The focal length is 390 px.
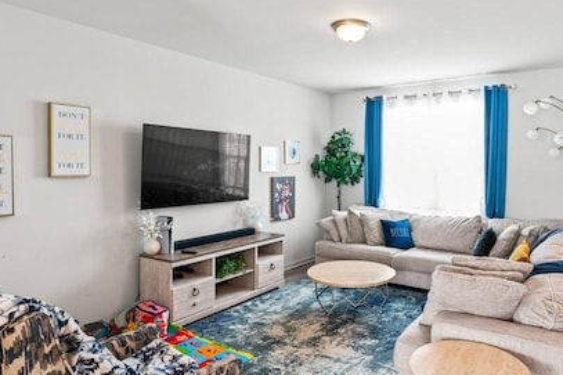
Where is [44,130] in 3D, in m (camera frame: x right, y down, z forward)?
(-1.80, -0.45, 3.38)

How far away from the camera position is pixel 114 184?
3.82 meters

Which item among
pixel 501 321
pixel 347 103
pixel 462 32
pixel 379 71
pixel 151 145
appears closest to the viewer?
pixel 501 321

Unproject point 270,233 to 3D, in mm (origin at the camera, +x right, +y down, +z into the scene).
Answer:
(-101, 583, 5104)

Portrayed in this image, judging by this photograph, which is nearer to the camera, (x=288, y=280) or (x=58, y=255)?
(x=58, y=255)

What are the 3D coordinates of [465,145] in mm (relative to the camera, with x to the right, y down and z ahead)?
(2484, -558, 4899)

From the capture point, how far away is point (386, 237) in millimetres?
5007

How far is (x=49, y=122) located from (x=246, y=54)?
187 cm

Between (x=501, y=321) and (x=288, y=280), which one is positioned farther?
(x=288, y=280)

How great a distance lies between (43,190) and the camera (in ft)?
11.1

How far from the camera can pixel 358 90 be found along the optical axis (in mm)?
5921

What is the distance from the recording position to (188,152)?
4.23 metres

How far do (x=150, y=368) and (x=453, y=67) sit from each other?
4225mm

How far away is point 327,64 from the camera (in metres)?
4.45

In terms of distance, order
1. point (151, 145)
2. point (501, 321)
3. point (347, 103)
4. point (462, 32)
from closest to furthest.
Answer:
1. point (501, 321)
2. point (462, 32)
3. point (151, 145)
4. point (347, 103)

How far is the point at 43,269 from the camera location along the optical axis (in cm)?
341

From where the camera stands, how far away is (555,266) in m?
2.24

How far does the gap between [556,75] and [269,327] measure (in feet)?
14.1

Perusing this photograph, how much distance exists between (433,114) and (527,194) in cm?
164

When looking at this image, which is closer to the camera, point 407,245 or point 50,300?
point 50,300

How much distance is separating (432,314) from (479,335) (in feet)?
1.12

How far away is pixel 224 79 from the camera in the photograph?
15.4 ft

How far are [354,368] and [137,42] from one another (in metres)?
3.44
